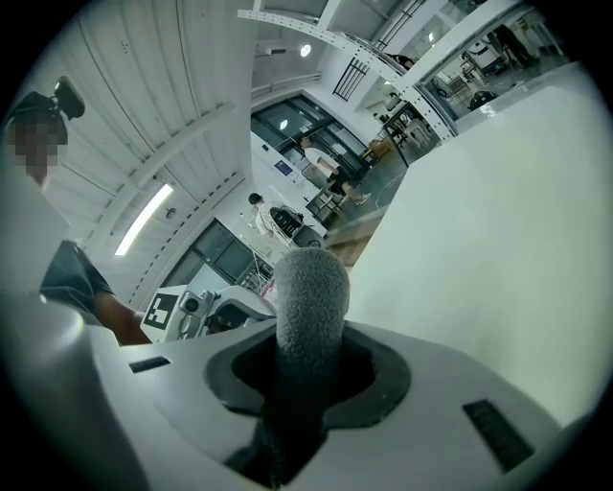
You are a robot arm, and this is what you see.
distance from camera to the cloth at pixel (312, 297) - 0.07 m
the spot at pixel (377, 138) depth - 4.19 m
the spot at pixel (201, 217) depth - 2.83 m
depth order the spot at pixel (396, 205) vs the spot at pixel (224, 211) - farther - The spot at pixel (224, 211)
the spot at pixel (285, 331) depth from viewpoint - 0.07 m
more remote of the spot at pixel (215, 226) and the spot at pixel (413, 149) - The spot at pixel (215, 226)
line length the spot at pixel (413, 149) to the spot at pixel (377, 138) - 2.93 m
